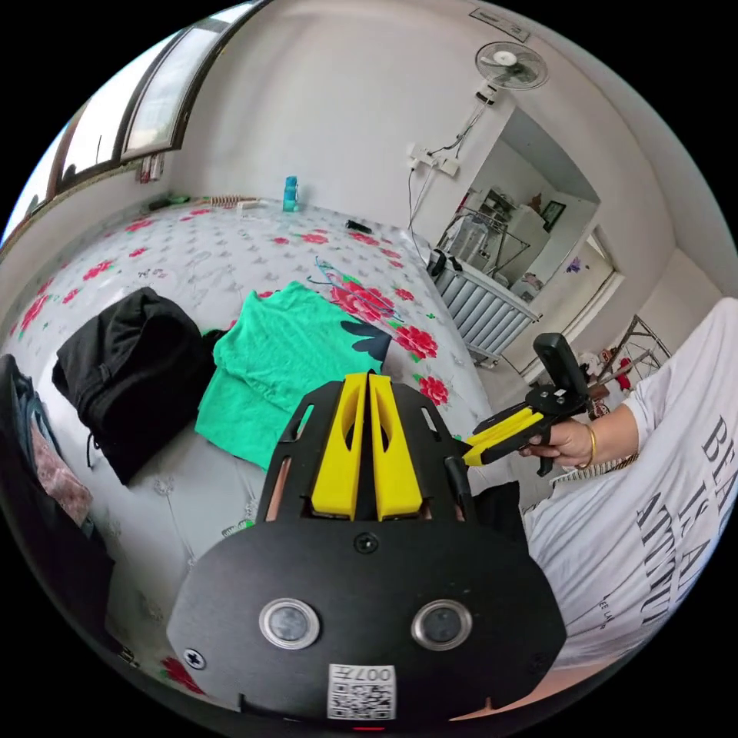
The spot at column 521, row 356: how much farther than the spot at column 339, row 554? Reply in plain English.
Answer: Measured from the camera, the spot at column 521, row 356 sits behind the spot at column 339, row 554 by 191.7 centimeters.
I'd like the distance from the camera to the spot at column 492, row 471. Reply in plain English.
Answer: The estimated depth of the spot at column 492, row 471 from the camera is 28.8 centimeters.
Looking at this photo, what's the depth of the spot at column 435, row 241? Reply in plain English.
Answer: The depth at the spot at column 435, row 241 is 103.7 centimeters.
Is the spot at column 515, row 231 nearer to the camera than the spot at column 464, row 382, or the other way round? Reply in plain English.
Answer: Of the spot at column 464, row 382 and the spot at column 515, row 231, the shallower in depth is the spot at column 464, row 382.
Compute the depth of the spot at column 412, row 231 in camera coordinates. Reply in plain English.
Answer: From the viewpoint of this photo, the spot at column 412, row 231 is 100.1 centimeters away.
Quick check: how far is the spot at column 435, row 241 from the spot at column 492, row 471? Reply in plain English.
Answer: Going straight from the spot at column 435, row 241 to the spot at column 492, row 471 covers 118.7 centimeters.
Let me check the distance from the spot at column 412, row 231 to the spot at column 515, row 231. Reply in plain English.
Answer: The estimated distance from the spot at column 515, row 231 to the spot at column 412, row 231 is 320.0 centimeters.
